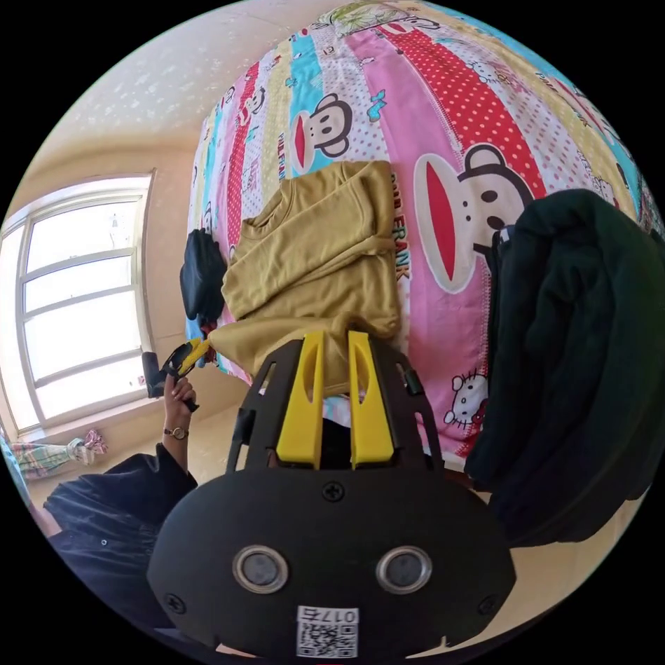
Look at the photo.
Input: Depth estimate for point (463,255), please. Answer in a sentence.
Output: Point (463,255) sits about 18.6 cm away.
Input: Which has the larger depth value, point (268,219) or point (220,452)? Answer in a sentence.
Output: Point (220,452) lies farther out.
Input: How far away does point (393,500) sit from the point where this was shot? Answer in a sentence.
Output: I'd say 3.9 cm.
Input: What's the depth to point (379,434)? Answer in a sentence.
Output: That's 6.3 cm.
